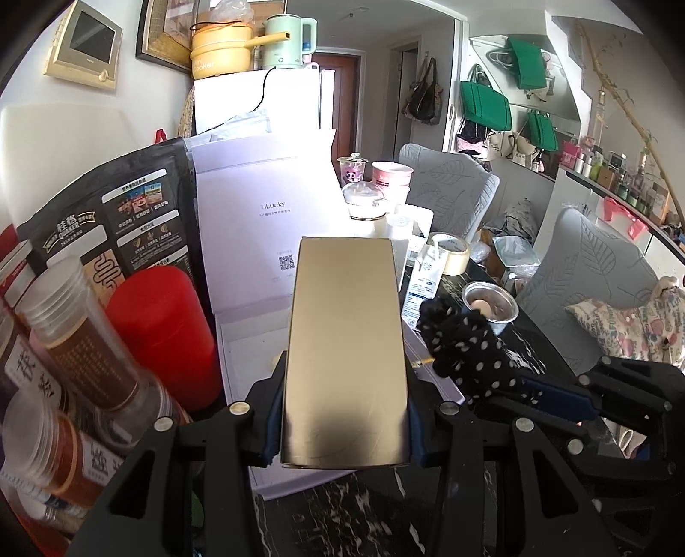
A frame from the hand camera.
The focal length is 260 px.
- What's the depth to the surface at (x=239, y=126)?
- That's 0.43 m.
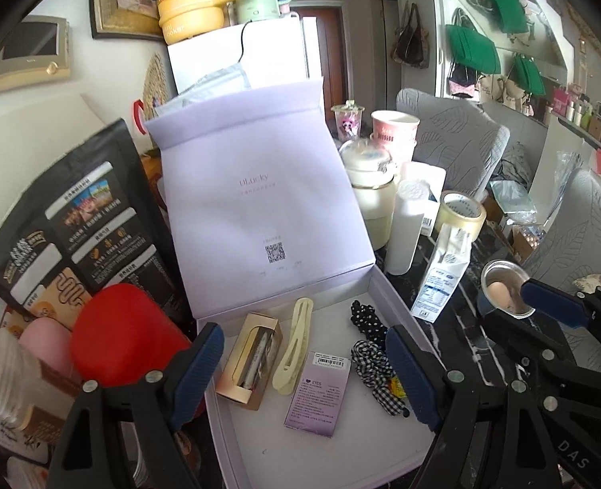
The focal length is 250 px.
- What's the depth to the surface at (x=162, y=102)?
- That's 0.43 m.
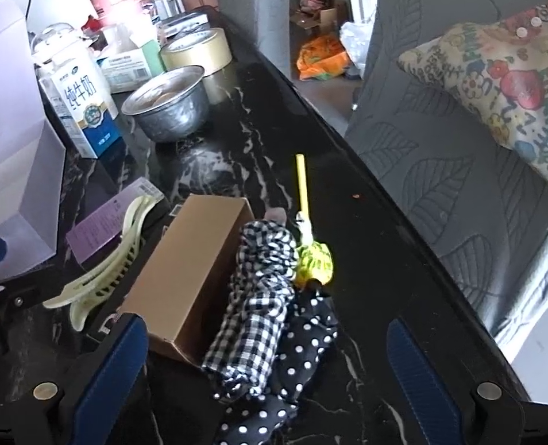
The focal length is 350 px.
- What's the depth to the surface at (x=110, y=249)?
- That's 0.26 m.
